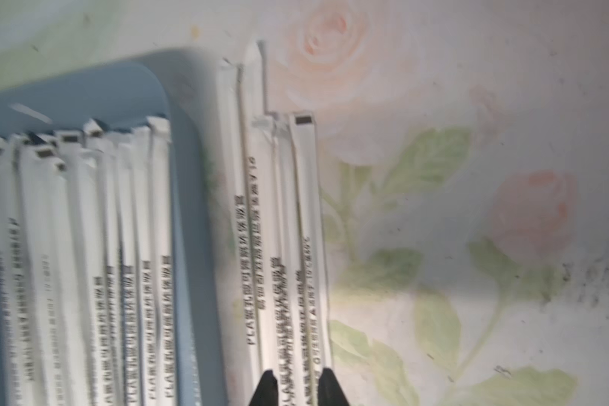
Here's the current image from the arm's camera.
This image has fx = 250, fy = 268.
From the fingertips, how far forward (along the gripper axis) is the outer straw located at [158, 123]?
Estimated 119mm.
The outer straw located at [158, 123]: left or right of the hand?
Confirmed: left.
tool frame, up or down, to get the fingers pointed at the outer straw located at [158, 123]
Shift up.
